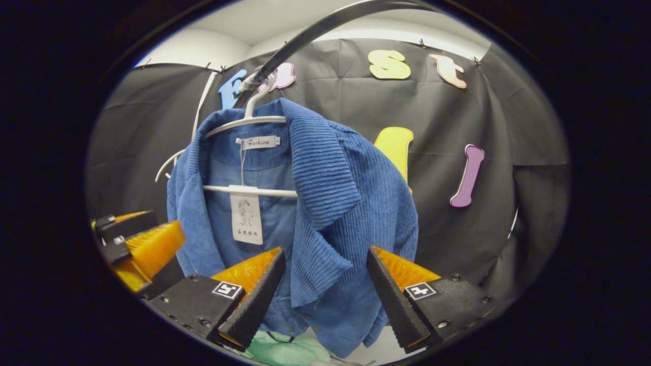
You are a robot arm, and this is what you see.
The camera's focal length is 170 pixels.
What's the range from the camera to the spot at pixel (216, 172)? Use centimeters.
Approx. 19.4 centimeters.

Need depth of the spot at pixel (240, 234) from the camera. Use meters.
Approx. 0.194 meters.

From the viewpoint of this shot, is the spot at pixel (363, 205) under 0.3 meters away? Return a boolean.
True

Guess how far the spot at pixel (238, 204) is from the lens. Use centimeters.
Approx. 18.7 centimeters.

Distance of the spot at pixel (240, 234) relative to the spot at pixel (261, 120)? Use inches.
Approx. 6.7 inches.

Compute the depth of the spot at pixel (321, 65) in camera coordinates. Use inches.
Approx. 23.4 inches.

